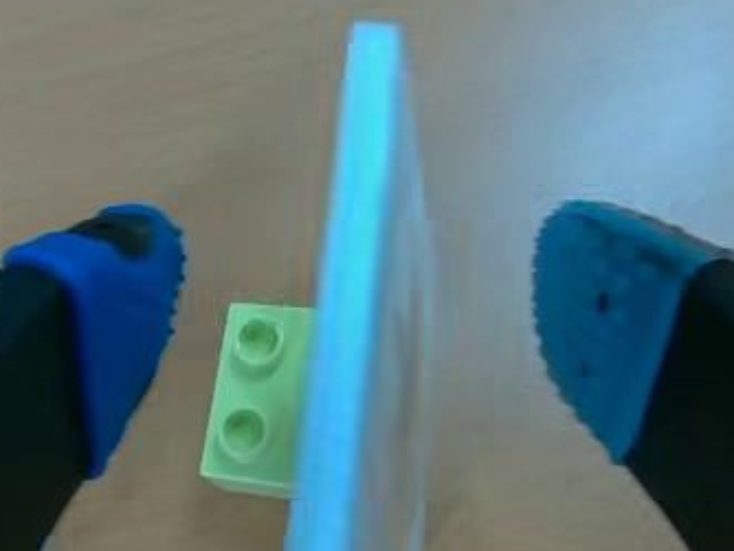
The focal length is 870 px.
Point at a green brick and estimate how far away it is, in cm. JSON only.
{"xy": [258, 398], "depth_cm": 15.9}
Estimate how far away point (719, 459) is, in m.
0.097
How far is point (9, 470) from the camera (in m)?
0.097
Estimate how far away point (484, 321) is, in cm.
16.5
